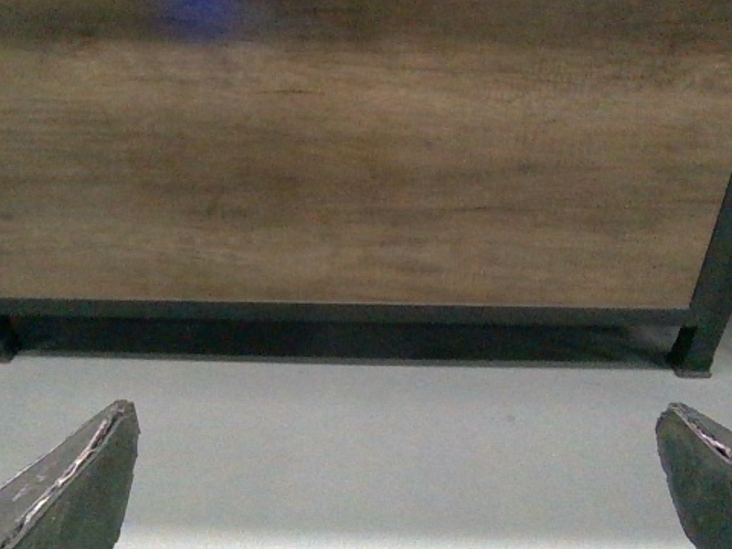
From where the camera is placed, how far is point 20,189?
0.792 meters

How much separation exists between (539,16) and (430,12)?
0.395ft

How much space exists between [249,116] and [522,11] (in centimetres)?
33.5

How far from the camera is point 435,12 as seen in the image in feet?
2.237

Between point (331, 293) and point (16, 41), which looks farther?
point (331, 293)

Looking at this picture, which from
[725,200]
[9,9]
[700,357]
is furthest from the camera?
[700,357]

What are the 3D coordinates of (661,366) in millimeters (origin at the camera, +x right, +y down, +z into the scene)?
(448, 141, 933)

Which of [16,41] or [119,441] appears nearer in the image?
[119,441]

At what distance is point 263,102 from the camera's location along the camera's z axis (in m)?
0.732

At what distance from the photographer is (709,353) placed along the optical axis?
2.994 ft

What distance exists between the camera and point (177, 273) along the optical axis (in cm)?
85.5

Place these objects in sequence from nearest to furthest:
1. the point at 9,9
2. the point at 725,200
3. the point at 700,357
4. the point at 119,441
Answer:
the point at 119,441
the point at 9,9
the point at 725,200
the point at 700,357

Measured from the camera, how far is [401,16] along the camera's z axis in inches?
26.91

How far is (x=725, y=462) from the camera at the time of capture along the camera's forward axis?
8.5 cm

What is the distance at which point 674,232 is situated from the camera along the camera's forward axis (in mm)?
816

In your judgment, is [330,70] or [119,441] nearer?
[119,441]

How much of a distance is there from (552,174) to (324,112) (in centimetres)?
29.7

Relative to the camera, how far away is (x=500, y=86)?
2.367 ft

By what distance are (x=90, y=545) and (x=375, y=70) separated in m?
0.690

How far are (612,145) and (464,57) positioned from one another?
0.710 feet

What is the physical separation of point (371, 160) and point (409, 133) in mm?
58

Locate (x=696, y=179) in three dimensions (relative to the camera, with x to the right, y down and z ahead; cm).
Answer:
(41.6, -12.0, 77.9)

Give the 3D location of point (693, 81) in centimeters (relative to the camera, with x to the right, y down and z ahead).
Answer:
(38.1, -22.5, 72.2)
